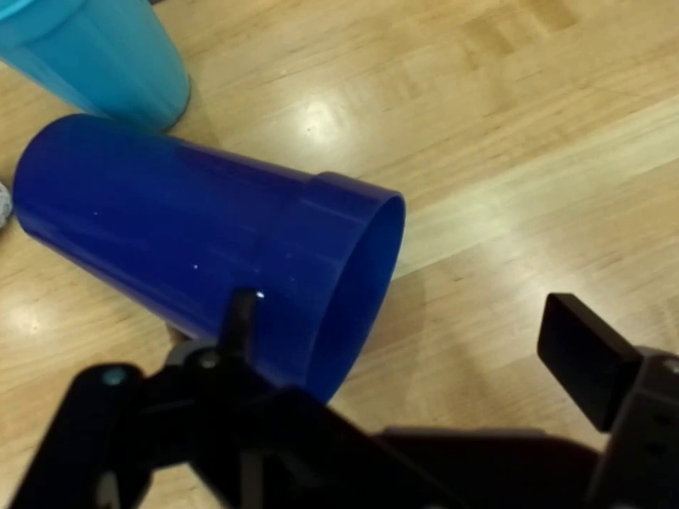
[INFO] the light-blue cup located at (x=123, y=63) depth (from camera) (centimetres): 21.2
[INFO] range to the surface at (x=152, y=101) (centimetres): 24.4
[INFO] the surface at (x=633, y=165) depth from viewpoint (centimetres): 24.1
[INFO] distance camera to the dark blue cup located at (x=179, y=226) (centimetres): 17.5
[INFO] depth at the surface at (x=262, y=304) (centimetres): 15.9
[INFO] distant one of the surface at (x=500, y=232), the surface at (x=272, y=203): surface at (x=500, y=232)
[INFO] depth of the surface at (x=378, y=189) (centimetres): 17.8
